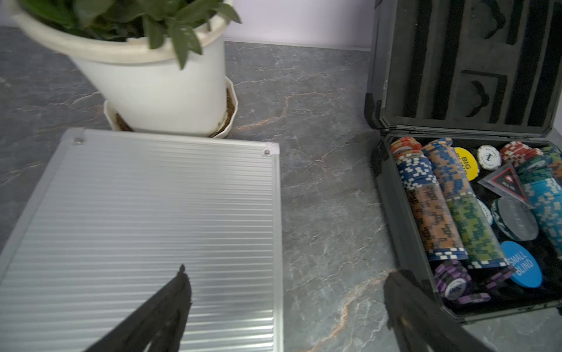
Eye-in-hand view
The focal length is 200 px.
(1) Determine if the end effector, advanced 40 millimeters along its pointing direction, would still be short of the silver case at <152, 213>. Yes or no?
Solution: yes
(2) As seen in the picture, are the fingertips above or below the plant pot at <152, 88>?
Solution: below
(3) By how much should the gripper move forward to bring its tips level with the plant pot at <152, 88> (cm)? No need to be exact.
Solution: approximately 13 centimeters
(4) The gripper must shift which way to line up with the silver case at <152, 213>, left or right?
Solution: left
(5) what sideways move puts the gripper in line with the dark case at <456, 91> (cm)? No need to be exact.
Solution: right: 26 centimeters
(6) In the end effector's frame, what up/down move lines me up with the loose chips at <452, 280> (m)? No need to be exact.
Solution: down: 0.10 meters
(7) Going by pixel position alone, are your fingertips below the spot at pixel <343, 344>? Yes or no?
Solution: no
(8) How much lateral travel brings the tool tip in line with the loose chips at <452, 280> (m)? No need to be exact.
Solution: right: 0.18 meters
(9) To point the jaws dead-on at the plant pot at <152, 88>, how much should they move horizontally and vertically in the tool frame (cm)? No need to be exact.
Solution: left: 12 centimeters; up: 7 centimeters
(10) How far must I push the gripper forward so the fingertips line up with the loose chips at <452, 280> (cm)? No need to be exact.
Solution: approximately 8 centimeters
